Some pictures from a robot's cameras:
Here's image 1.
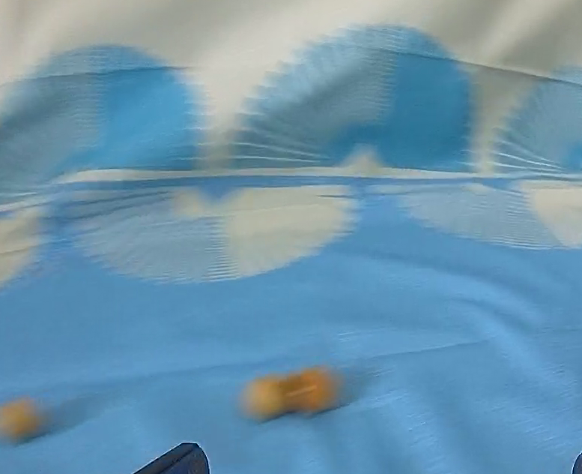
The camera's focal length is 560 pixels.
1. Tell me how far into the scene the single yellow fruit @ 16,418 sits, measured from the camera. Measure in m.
0.288
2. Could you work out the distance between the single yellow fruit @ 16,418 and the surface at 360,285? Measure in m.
0.261
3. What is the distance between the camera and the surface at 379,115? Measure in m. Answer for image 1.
0.544
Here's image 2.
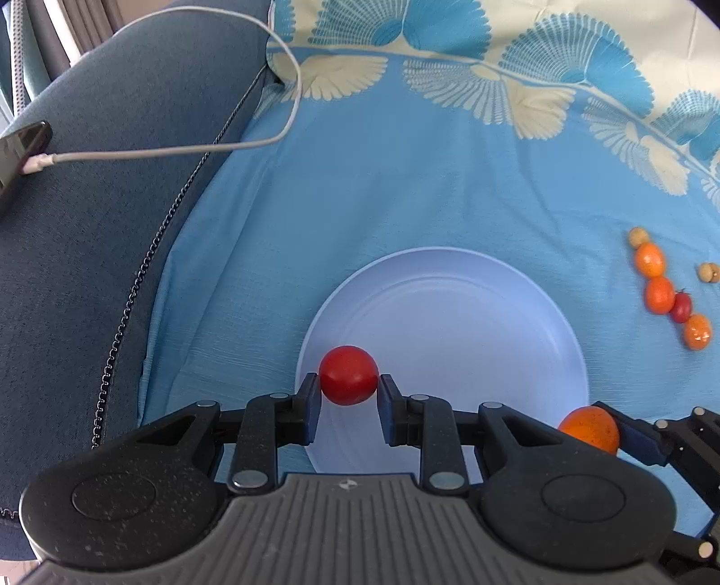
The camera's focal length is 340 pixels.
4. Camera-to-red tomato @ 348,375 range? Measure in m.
0.138
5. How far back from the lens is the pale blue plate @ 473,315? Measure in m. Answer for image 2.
0.227
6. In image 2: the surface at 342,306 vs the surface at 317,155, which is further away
surface at 317,155
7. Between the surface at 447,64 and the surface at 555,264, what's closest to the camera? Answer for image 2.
surface at 555,264
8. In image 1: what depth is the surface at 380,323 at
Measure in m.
0.376
